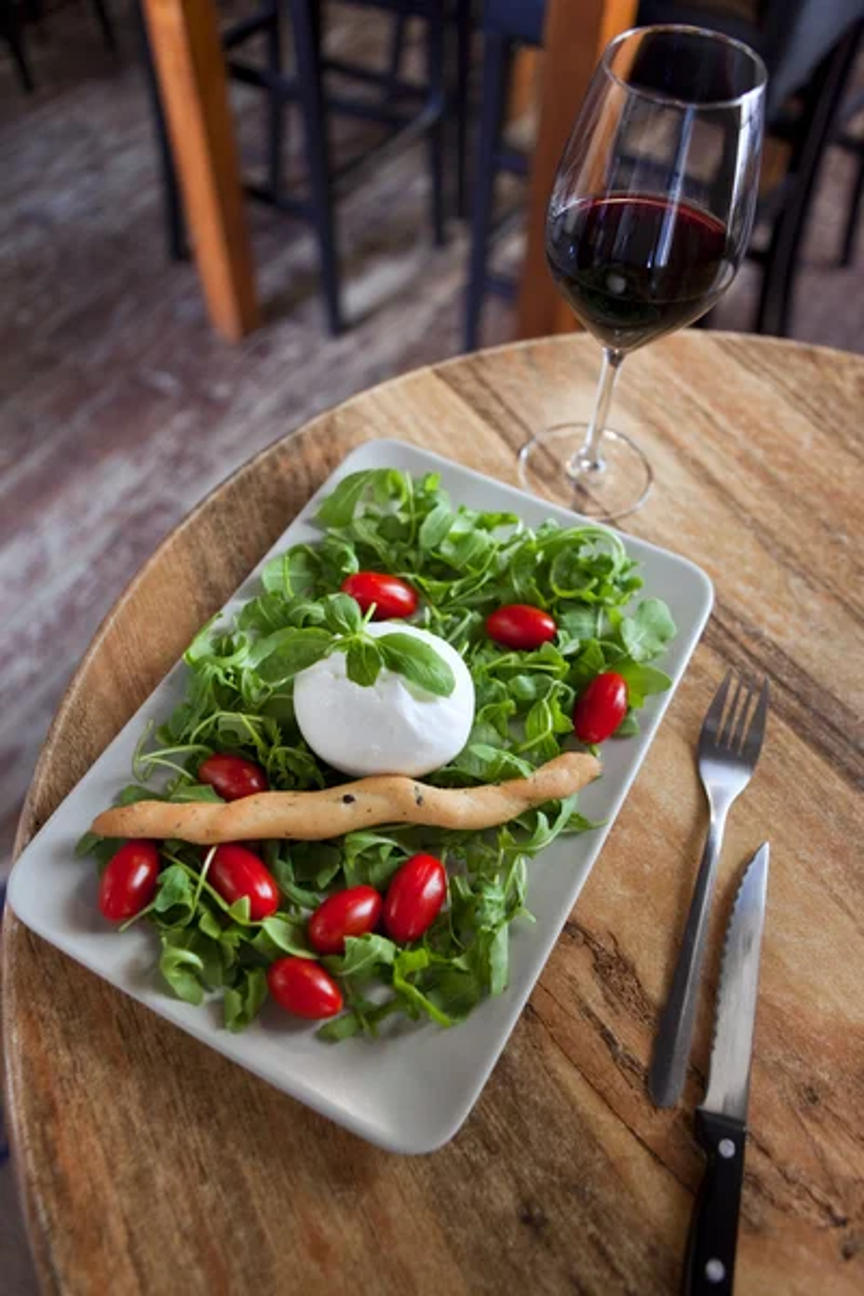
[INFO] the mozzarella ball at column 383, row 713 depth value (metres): 0.620
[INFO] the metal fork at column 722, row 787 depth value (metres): 0.674
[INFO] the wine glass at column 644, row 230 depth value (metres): 0.672
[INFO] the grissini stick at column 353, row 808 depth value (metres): 0.609
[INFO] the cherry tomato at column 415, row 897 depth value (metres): 0.593
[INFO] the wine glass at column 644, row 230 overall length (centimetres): 21.5
